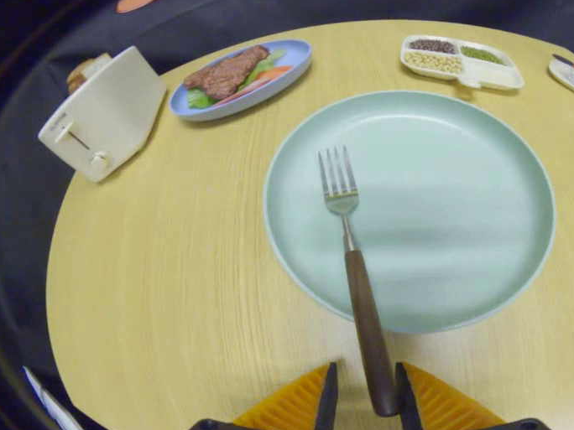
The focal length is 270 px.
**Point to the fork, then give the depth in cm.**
[352, 253], 15.0 cm

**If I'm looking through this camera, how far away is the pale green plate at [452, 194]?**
17.0 cm

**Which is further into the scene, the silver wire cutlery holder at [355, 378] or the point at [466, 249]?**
Not in this picture

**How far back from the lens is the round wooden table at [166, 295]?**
20.6 cm

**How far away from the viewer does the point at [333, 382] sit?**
11.1 cm

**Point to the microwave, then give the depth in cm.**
Microwave not found

